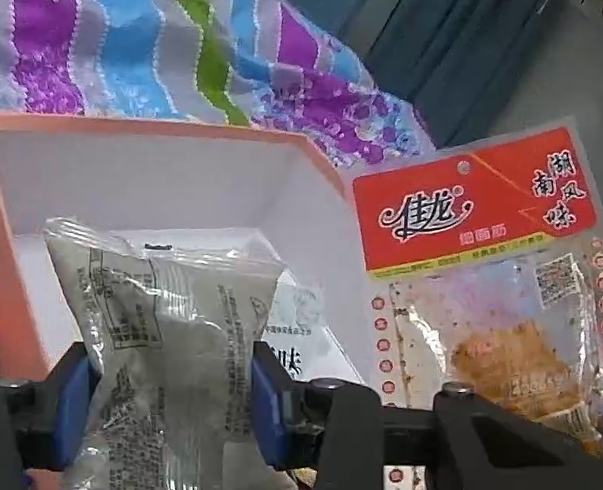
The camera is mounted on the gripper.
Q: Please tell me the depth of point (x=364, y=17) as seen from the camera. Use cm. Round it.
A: about 235 cm
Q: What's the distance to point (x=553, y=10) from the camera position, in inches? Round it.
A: about 82 in
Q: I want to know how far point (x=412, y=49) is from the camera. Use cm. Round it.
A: about 243 cm
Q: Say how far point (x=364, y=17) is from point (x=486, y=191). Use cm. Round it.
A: about 231 cm
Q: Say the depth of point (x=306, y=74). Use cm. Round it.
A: about 86 cm
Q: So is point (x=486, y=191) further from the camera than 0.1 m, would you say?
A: yes
